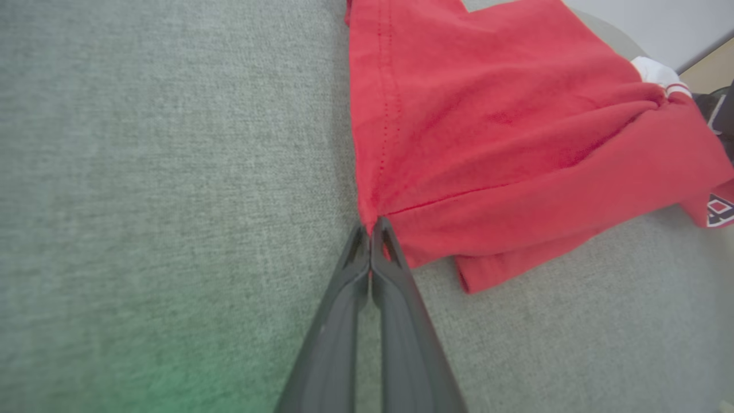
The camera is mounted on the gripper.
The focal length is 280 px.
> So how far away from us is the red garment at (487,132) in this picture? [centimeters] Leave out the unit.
12.9
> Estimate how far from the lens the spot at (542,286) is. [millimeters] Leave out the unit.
129
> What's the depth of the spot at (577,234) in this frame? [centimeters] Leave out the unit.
13.6
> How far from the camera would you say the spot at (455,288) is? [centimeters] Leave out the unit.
11.1
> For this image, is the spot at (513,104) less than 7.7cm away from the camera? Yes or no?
No
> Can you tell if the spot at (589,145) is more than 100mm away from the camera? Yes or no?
Yes
